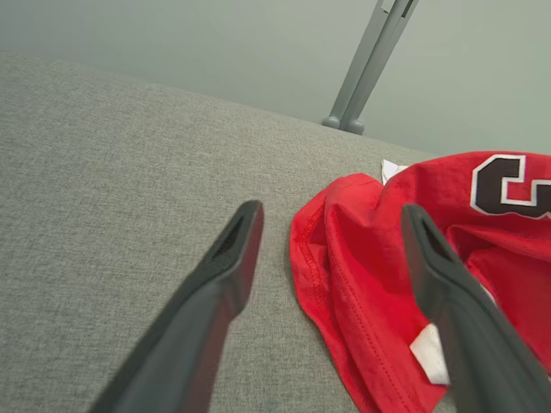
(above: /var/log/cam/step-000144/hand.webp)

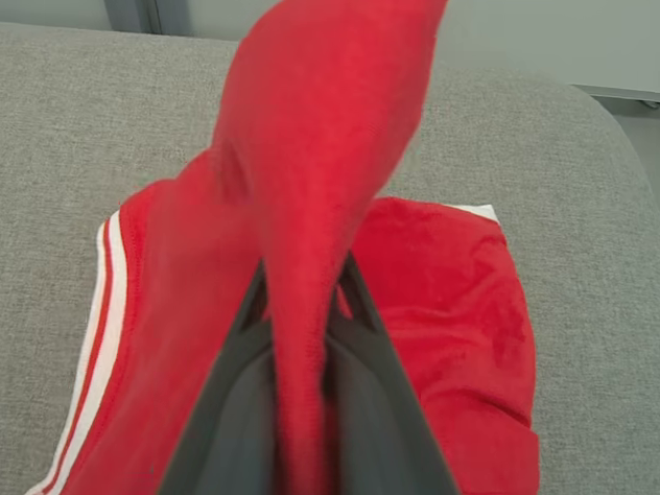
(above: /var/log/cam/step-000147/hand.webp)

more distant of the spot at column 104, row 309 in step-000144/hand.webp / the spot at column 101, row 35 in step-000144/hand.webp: The spot at column 101, row 35 in step-000144/hand.webp.
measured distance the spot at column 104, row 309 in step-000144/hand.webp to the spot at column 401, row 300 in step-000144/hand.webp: 16 cm.
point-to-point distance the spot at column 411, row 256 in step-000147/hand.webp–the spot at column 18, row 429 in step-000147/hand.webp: 19 cm.
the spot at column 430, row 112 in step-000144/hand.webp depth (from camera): 74 cm.
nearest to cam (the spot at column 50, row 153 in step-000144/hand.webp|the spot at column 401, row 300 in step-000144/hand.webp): The spot at column 401, row 300 in step-000144/hand.webp.
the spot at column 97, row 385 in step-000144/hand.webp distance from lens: 16 cm.
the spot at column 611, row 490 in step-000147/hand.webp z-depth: 26 cm.
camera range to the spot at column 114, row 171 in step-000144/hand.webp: 24 cm.
